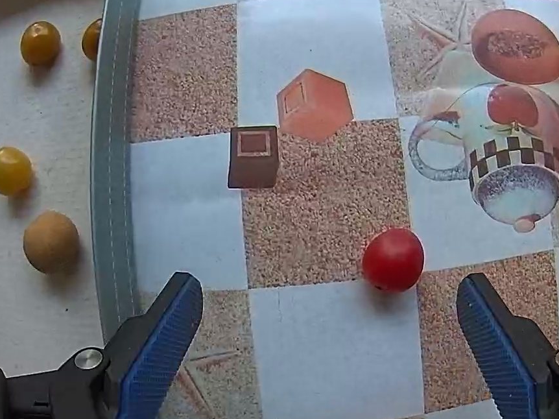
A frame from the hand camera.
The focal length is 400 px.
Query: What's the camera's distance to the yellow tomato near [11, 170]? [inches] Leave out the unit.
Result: 5.3
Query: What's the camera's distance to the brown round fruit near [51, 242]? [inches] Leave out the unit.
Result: 5.0
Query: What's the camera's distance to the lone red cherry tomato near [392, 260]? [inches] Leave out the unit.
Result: 5.4
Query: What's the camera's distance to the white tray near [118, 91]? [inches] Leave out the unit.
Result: 5.7
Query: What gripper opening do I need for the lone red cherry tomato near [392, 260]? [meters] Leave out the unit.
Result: 0.023
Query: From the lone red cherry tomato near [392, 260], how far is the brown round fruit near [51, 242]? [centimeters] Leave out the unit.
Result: 13.0
